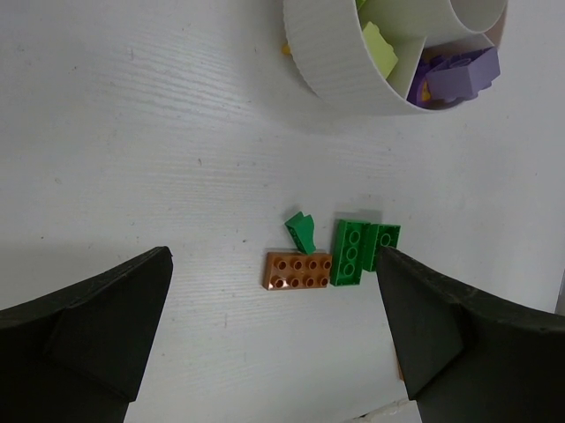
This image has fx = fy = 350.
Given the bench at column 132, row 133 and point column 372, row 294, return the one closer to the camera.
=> The bench at column 132, row 133
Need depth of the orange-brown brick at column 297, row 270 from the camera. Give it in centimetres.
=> Approx. 29.8 cm
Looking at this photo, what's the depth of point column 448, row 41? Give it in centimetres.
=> Approx. 23.1 cm
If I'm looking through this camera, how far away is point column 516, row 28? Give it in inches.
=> Approx. 16.2 in
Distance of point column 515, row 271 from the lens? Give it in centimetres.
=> Approx. 52.4 cm
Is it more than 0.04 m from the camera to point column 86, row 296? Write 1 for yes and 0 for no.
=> 1
